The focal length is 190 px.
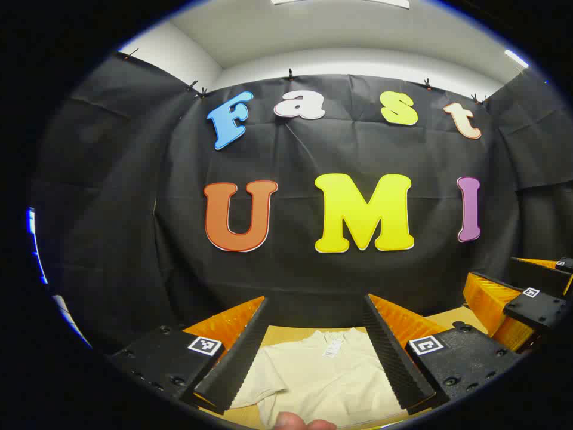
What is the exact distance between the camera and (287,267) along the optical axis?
24.54 inches

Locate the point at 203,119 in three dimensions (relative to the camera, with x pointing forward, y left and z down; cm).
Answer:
(77.6, 43.2, -52.5)

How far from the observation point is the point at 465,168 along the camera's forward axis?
49.3 cm

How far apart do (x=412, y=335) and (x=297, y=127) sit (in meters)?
0.768

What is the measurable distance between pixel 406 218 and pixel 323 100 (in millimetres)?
651

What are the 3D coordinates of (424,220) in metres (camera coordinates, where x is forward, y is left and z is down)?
(0.530, -0.468, 0.020)

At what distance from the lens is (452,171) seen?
51.8 centimetres

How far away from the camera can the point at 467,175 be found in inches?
19.27

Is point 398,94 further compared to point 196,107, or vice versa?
point 196,107

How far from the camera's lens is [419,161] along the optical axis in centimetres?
56.2

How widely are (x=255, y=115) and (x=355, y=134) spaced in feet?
1.431

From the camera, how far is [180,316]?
0.681 m

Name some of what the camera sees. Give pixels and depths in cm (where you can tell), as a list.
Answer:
- wooden counter (458,315): 39.9 cm
- cream garment (322,376)

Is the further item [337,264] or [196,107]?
[196,107]

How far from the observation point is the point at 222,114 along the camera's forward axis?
76.7 cm

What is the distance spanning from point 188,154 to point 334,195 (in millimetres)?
672

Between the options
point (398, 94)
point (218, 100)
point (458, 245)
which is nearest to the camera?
point (458, 245)

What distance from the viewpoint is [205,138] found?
76.2cm
